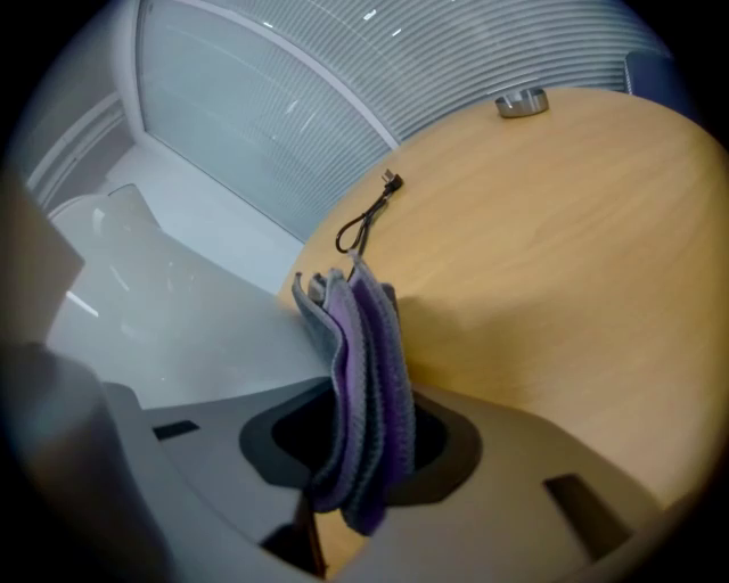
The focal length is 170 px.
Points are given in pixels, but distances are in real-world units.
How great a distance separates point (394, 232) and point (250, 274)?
4.757 feet

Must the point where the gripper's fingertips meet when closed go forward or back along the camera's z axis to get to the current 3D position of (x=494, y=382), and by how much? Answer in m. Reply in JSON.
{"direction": "back", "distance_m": 0.028}

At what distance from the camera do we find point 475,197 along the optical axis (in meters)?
0.157

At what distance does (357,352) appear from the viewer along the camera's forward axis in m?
0.076

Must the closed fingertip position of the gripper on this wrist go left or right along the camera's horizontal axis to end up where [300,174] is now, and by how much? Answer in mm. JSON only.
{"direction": "left", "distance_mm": 339}

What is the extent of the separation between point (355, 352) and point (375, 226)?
24.4cm

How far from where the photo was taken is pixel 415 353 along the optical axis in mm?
123

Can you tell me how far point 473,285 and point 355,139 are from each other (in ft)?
2.454

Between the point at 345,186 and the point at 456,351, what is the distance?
2.933 ft

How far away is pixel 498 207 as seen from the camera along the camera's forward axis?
0.131m

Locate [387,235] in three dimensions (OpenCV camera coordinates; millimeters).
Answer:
(31, -80, 237)

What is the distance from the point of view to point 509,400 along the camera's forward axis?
68 mm

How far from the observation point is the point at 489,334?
0.094 m

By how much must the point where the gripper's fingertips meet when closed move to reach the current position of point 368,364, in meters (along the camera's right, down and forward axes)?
(0.008, -0.019, -0.031)

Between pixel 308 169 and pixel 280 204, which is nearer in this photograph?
pixel 308 169

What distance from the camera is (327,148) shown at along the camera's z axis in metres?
0.613

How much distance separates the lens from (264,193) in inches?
37.46

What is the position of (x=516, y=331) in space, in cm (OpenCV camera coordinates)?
(9.1, 2.5, 8.3)

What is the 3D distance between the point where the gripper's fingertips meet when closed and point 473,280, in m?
0.110

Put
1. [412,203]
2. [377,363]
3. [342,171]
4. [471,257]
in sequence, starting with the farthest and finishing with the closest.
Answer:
[342,171], [412,203], [471,257], [377,363]

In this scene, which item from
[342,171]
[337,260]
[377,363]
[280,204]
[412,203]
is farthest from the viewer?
[280,204]

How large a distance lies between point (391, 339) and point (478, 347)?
63 mm

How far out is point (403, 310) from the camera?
15.3cm

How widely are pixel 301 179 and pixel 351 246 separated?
2.629 feet

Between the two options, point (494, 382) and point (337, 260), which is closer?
point (494, 382)

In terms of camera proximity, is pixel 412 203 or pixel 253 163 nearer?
pixel 412 203

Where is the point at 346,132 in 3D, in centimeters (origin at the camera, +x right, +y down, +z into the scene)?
(-7.5, -62.2, 53.2)
